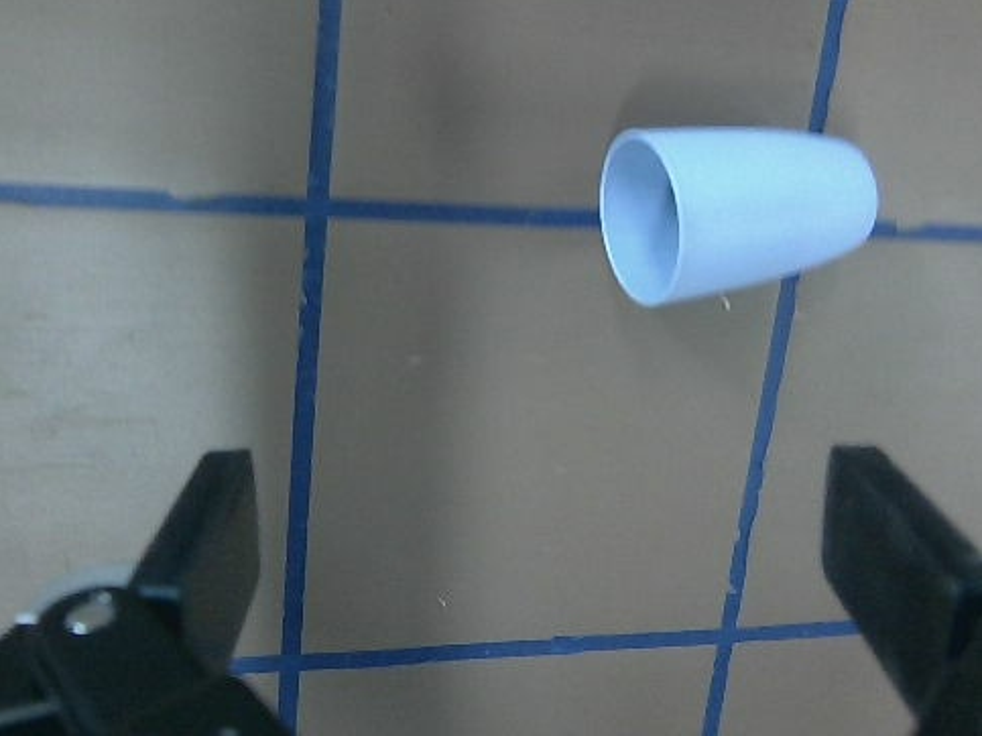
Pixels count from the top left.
You point straight at the cup after moving 0.08 m to the right and 0.00 m up.
The fingertips would draw level with the cup after a forward move of 0.24 m.
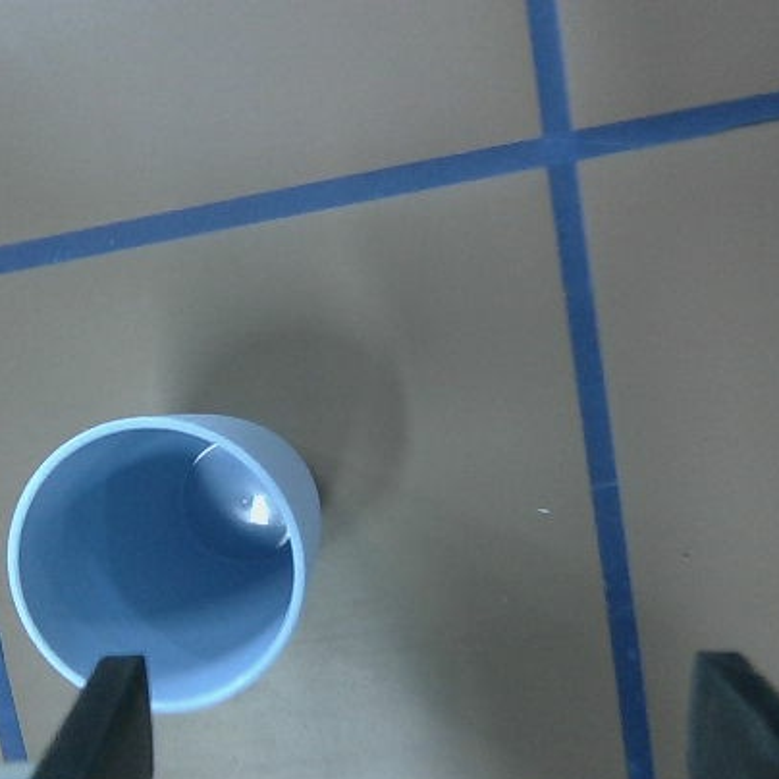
The fingertips would draw level with the cup after a forward move of 0.16 m.
